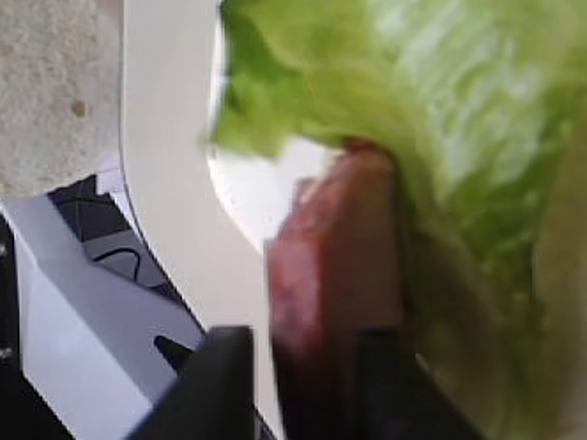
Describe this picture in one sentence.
A dark gripper is at a reddish-brown piece of what looks like food, next to green lettuce on a pale plate or tray.
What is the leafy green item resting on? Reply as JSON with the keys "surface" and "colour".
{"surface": "plate or tray", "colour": "white"}
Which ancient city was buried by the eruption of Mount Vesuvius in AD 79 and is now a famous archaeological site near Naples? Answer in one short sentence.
The city was Pompeii.
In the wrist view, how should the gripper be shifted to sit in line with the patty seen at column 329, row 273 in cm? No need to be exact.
0 centimetres right and 2 centimetres up, then it's aligned.
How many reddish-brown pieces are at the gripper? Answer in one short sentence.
There is one reddish-brown piece at the gripper.
